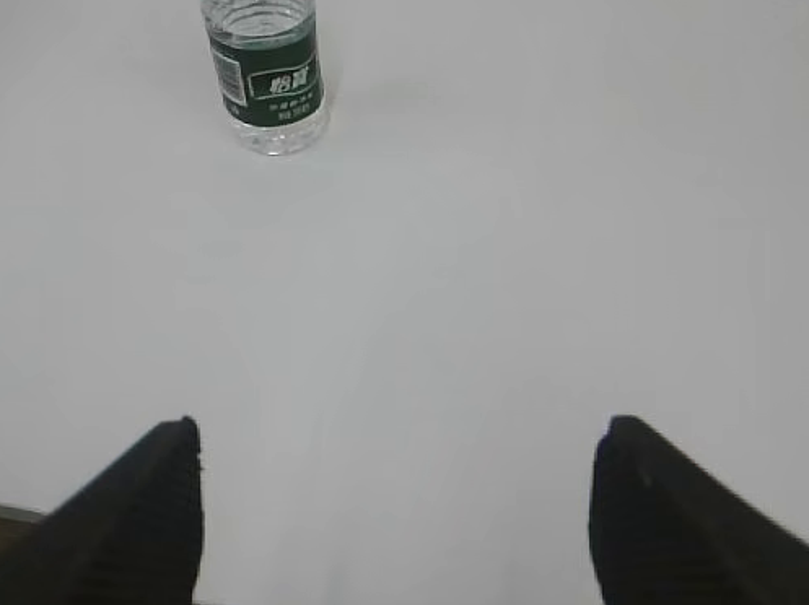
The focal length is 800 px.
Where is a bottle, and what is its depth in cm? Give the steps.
Location: (262, 39)
Edge pixels: (207, 39), (316, 29)
Apparent size = sqrt((316 - 207)**2 + (39 - 29)**2) = 109 px
Physical size ~ 5.8 cm
Depth = focal length * physical size / apparent size = 800 * 5.8 / 109 = 42.6 cm
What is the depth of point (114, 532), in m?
0.09
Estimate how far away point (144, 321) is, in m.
0.40
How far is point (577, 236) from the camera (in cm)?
44.2
